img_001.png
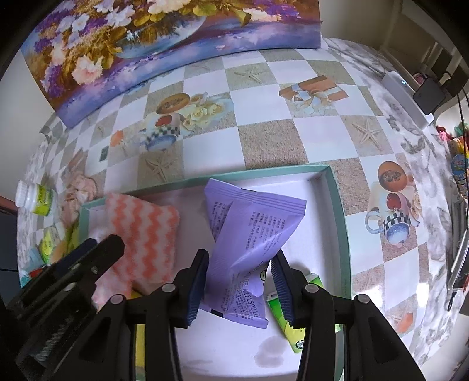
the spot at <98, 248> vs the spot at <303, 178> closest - The spot at <98, 248>.
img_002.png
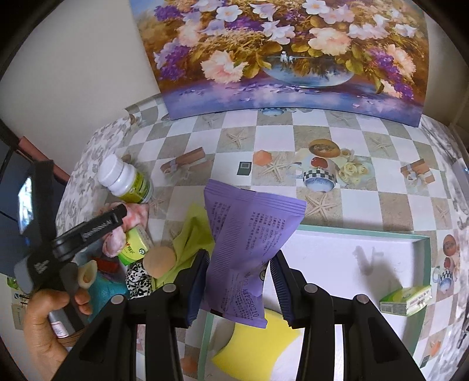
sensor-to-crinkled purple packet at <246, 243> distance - 9.4 cm.
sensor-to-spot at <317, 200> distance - 23.0 cm.
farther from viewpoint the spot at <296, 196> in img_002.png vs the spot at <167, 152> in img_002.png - The spot at <167, 152> in img_002.png.
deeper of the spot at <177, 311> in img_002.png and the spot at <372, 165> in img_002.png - The spot at <372, 165> in img_002.png.
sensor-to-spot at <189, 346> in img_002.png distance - 19.1 cm.
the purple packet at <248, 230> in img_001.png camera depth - 9.2 cm.
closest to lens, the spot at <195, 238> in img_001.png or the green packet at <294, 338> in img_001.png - The green packet at <294, 338> in img_001.png.
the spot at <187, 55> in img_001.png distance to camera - 21.9 cm.
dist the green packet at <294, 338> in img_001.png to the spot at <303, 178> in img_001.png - 14.8 cm.
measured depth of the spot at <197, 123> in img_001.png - 20.2 cm.
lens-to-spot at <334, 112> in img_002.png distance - 27.9 cm.
